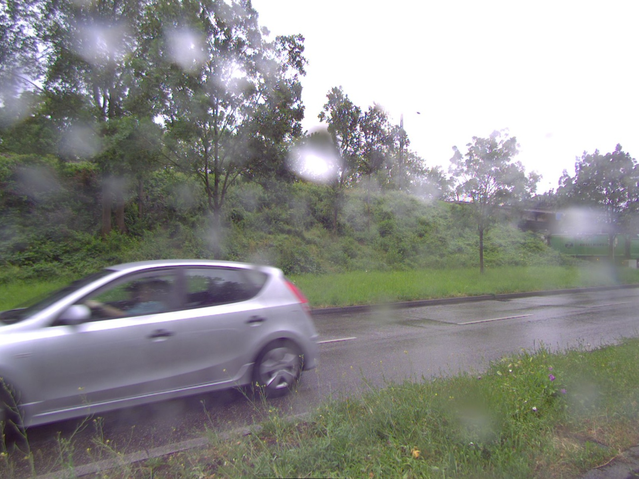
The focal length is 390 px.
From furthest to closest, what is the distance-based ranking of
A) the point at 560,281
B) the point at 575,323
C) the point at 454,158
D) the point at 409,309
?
the point at 454,158 > the point at 560,281 > the point at 409,309 > the point at 575,323

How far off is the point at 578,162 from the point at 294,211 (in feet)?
73.9

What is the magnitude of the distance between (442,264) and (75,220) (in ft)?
62.3

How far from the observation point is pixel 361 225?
26631 mm

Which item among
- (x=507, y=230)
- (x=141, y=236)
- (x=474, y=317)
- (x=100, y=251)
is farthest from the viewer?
(x=507, y=230)

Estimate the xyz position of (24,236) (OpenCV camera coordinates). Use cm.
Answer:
(-1100, -9, 1419)

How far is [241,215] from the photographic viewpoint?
70.8 ft

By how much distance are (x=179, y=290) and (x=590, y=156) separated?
34702 millimetres

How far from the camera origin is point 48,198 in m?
17.2

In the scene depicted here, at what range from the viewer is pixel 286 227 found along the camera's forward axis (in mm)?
22300

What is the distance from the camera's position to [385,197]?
30.8m

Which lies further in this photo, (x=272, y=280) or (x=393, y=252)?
(x=393, y=252)

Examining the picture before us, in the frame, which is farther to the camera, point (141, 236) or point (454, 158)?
point (454, 158)

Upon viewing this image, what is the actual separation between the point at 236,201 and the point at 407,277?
32.7 feet

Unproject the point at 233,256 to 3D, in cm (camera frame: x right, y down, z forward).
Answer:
(-398, 74, 1803)

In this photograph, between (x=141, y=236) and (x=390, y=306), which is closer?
(x=390, y=306)

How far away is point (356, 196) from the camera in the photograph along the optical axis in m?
30.9

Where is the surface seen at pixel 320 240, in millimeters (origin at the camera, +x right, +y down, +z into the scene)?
(43, 23, 22334)

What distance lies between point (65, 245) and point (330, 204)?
14212 mm

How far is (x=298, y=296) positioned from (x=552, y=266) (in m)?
25.4

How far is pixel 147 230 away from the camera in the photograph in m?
17.5

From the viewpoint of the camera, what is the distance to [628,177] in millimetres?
27142

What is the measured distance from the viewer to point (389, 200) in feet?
99.9
